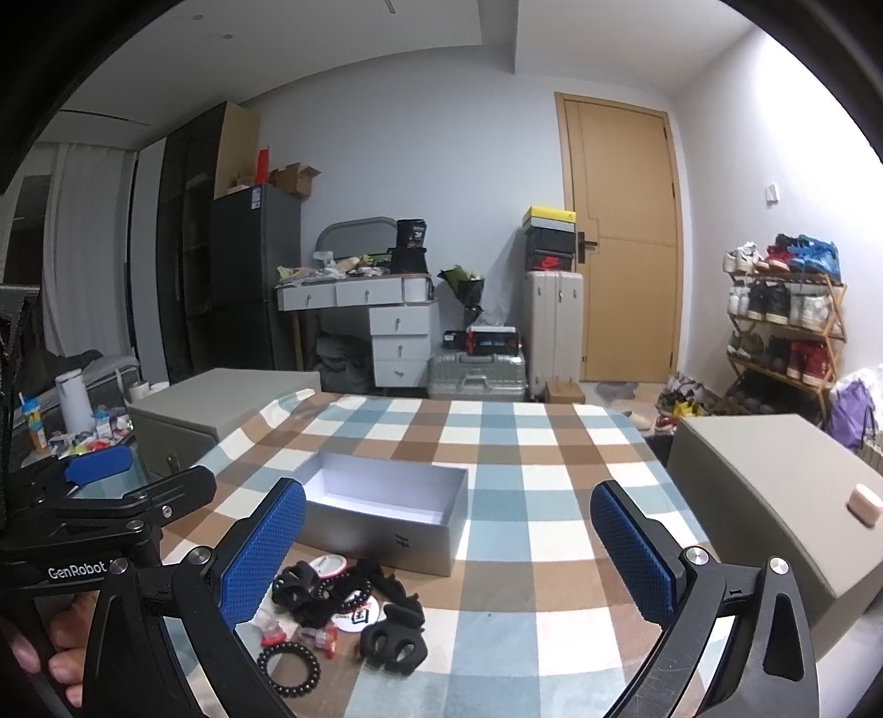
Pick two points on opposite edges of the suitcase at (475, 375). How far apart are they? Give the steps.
Real size ≈ 46.2 cm
Opposite edges: (429, 374), (526, 377)
Size in pixels = √((526 − 429)² + (377 − 374)²) = 97 px
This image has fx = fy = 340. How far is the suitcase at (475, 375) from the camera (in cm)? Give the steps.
Depth = focal length × real size / size in pixels = 340 × 46.2 / 97 = 161.9 cm
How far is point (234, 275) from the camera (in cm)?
180.6
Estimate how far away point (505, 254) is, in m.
2.095
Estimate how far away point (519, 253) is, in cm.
208.5
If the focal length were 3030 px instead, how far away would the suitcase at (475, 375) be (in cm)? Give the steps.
Depth = focal length × real size / size in pixels = 3030 × 46.2 / 97 = 1443.2 cm
